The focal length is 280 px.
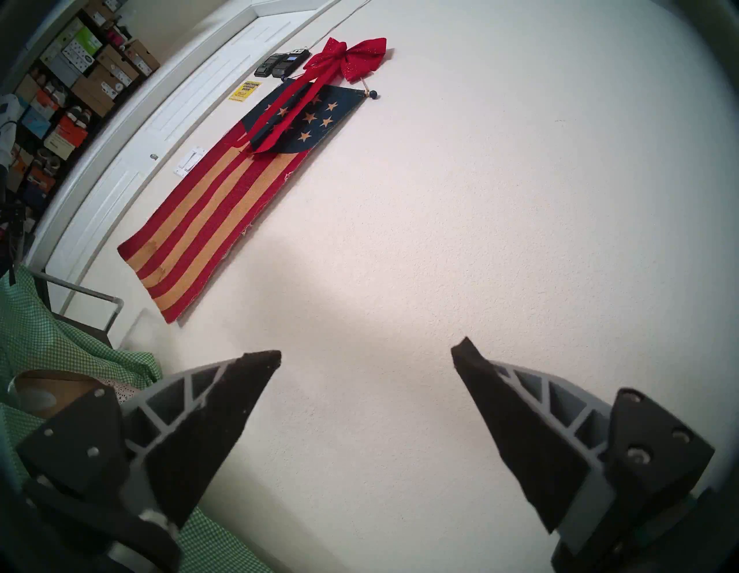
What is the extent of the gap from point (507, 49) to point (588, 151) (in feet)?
1.307

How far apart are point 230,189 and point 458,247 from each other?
21.95 inches

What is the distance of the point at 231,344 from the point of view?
1.685 feet

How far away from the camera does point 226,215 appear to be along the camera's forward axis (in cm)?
64.2

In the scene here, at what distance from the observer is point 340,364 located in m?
0.442

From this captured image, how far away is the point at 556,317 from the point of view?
377 millimetres

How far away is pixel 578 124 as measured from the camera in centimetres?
48.3

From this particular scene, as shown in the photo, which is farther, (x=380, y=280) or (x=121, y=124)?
(x=121, y=124)

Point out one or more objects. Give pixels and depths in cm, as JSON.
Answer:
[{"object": "yellow sign", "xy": [246, 90], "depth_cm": 87.6}]

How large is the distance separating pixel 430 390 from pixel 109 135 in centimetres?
192.2

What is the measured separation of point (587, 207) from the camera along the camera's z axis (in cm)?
42.1

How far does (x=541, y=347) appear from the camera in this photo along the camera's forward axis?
36.9 centimetres

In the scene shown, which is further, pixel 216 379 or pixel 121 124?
pixel 121 124

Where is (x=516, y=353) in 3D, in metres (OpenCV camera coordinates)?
(0.211, 0.102, 0.377)

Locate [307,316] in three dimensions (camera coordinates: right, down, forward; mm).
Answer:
(-103, 64, 491)

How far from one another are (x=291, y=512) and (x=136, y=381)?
14.73 inches

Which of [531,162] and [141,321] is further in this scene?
[141,321]

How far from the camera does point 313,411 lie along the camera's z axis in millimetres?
426
